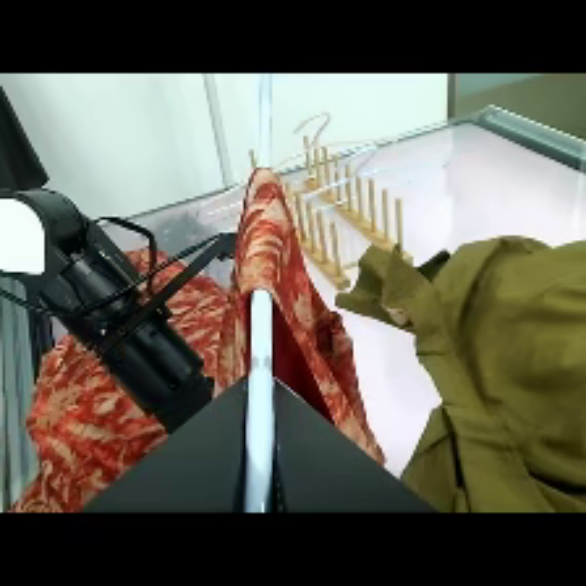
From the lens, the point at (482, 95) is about 201 cm away.
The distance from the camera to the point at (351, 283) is 90 cm.
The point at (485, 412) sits 63 cm from the camera.
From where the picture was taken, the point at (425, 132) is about 129 cm away.
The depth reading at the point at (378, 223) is 102 cm.
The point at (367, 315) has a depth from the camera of 83 cm.
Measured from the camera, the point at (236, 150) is 144 cm away.
